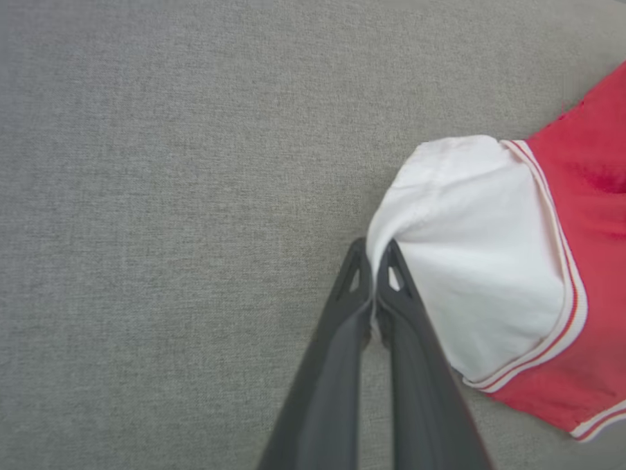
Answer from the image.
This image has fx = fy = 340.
Tell me the distance between the camera and point [451, 44]. Answer in cm. -> 24.8 cm
Ranking point [228, 169] and point [557, 98] by distance from the camera, which comes out farther? -> point [557, 98]
i need the depth for point [72, 335]
Answer in cm. -> 16.3 cm
distance camera point [185, 141]
Answer in cm. -> 19.2 cm
